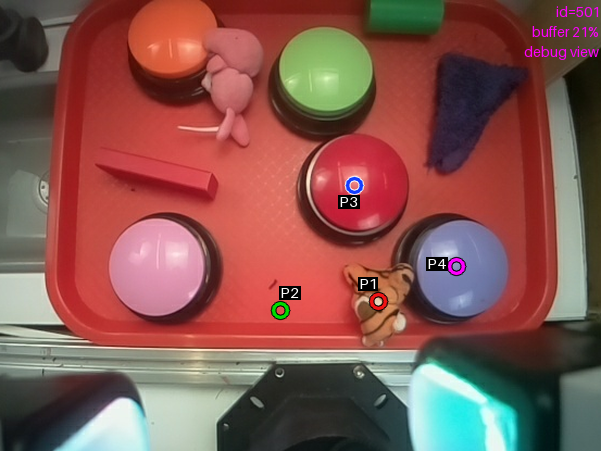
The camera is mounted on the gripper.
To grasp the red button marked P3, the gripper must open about eight centimetres.
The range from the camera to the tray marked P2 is twenty-nine centimetres.
